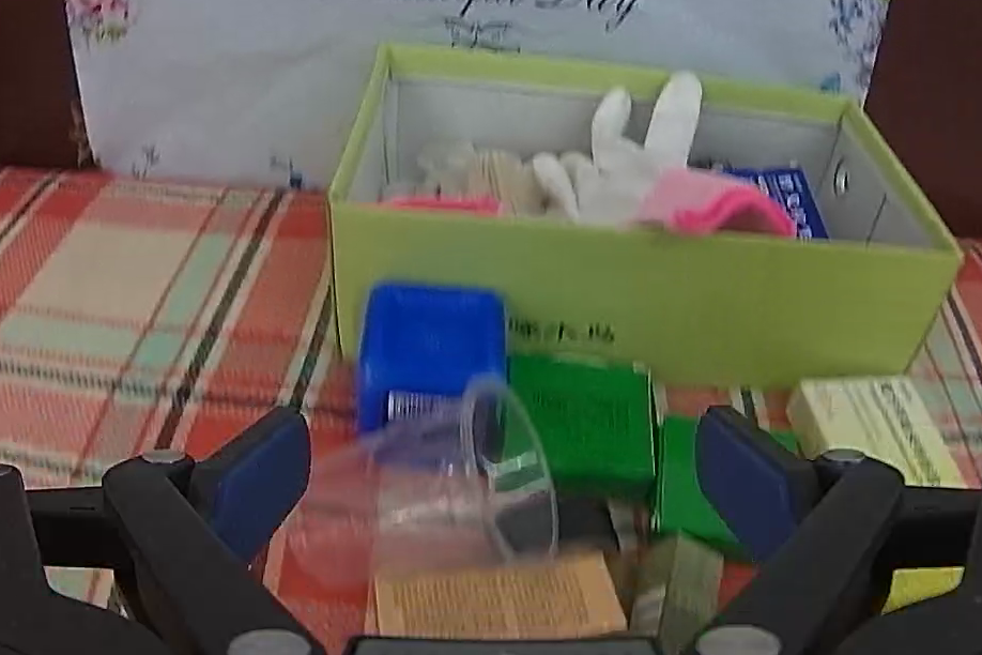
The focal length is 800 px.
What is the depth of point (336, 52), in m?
0.436
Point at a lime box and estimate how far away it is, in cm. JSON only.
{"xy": [653, 283], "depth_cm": 32.3}
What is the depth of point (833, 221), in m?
0.450
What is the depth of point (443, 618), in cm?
23.6
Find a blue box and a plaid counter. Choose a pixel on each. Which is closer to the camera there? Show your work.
Blue box: at (430, 352), depth ≈ 29.1 cm
Plaid counter: at (32, 293), depth ≈ 36.4 cm
Compare the depths: 29.1 < 36.4
Answer: blue box
